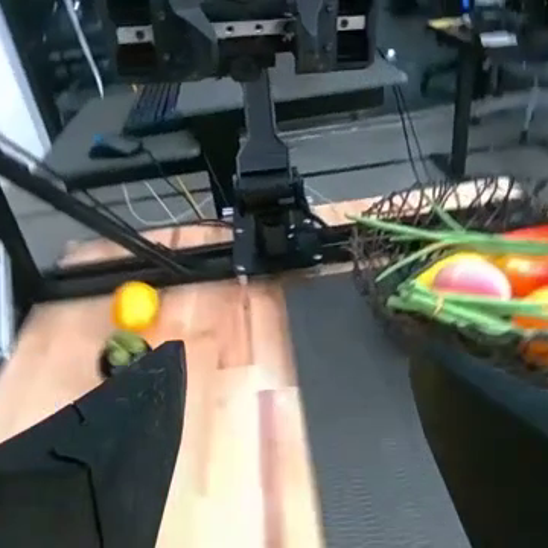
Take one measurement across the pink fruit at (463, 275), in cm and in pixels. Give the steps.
True span: about 7.0 cm
Edges: (437, 273), (509, 281)
Apparent span = sqrt((509 - 437)^2 + (281 - 273)^2) = 72 px
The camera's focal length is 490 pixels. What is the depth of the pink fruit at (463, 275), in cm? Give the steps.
Depth = focal length * true span / apparent span = 490 * 7.0 / 72 = 47.6 cm
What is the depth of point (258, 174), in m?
0.630
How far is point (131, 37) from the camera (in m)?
0.336
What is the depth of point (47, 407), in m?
0.545
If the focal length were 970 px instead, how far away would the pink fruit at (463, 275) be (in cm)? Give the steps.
Depth = focal length * true span / apparent span = 970 * 7.0 / 72 = 94.3 cm
